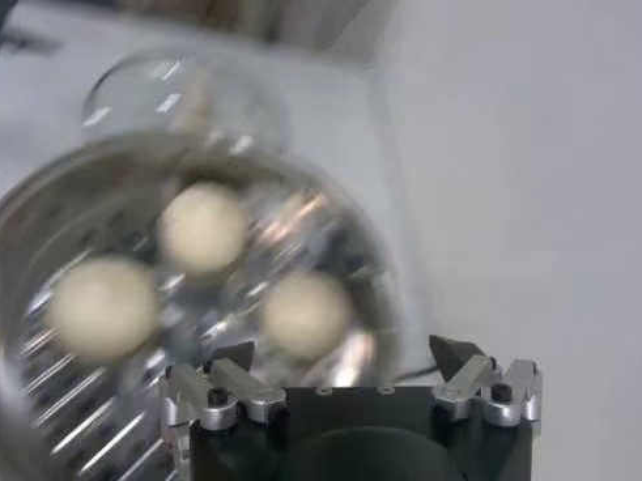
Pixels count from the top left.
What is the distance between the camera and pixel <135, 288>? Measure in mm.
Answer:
Roughly 322 mm.
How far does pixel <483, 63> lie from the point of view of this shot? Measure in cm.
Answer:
Its depth is about 51.9 cm.
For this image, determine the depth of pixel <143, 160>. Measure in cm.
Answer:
I'd say 37.0 cm.
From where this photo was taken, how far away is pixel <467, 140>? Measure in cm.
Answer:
Somewhere near 53.8 cm.
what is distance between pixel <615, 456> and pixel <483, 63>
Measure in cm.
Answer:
Best guess: 43.0 cm.
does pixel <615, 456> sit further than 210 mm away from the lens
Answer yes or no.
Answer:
yes
